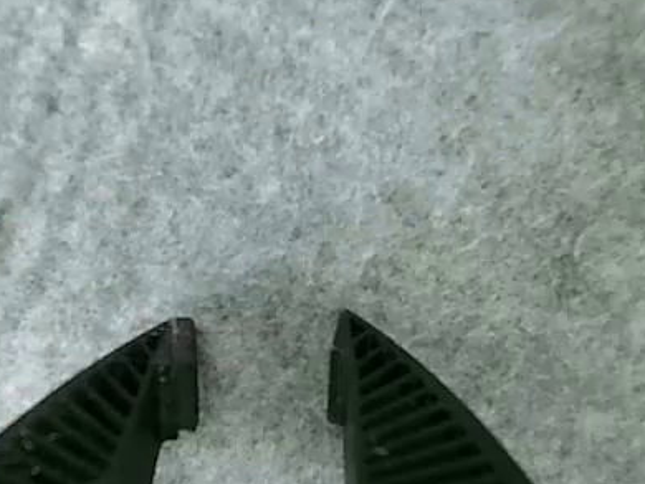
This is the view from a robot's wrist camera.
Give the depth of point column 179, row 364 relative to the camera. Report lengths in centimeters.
about 11.3 centimeters
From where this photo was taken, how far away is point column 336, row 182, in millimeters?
about 120 millimeters
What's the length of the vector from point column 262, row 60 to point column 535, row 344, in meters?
about 0.065 meters
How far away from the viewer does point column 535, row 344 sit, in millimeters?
about 130 millimeters
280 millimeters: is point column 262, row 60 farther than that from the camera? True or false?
false
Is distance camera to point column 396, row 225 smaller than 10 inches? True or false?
true
